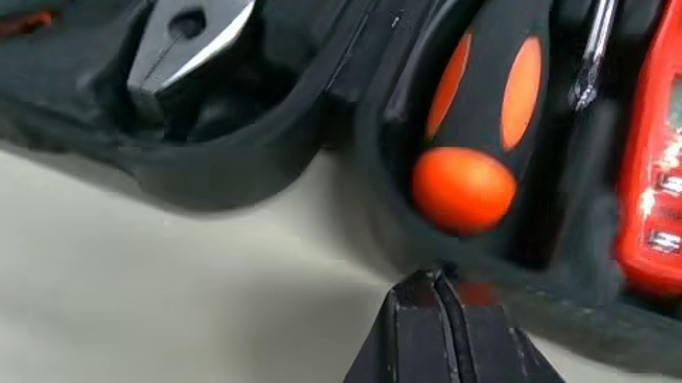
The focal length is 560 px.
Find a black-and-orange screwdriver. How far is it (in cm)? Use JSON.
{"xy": [490, 98], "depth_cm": 11.3}
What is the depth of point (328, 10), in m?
0.121
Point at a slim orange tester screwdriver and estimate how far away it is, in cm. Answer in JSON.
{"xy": [671, 147], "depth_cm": 11.7}
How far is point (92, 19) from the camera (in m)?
0.121
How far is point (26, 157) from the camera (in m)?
0.125
